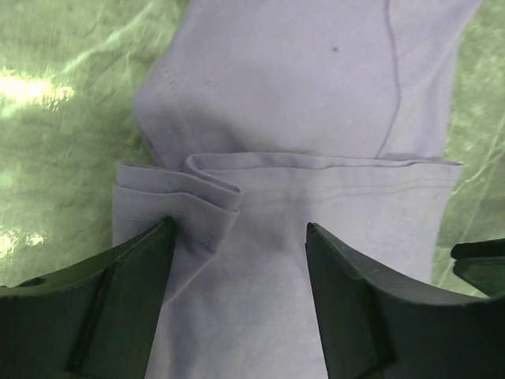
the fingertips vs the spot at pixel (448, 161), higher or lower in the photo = lower
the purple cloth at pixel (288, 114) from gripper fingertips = 2.8in
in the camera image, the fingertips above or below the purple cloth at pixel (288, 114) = below
